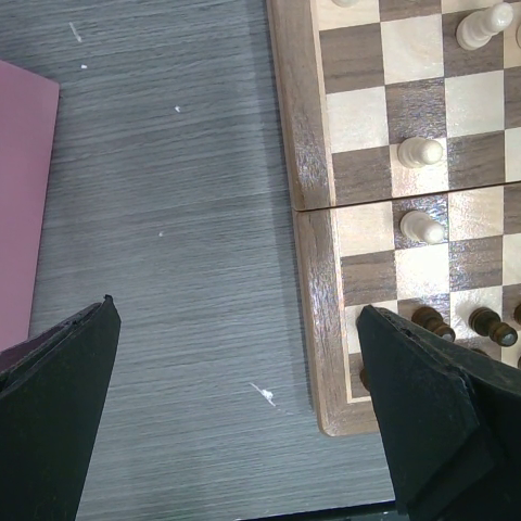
**Question:** If someone said the camera shows the dark pawn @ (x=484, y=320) on the gripper's right, would you disagree or agree?
**Answer:** agree

**Question:** The board @ (x=376, y=73) never gets reached by a sideways scan starting at the image centre if the scan goes which way, left or right?
**Answer:** left

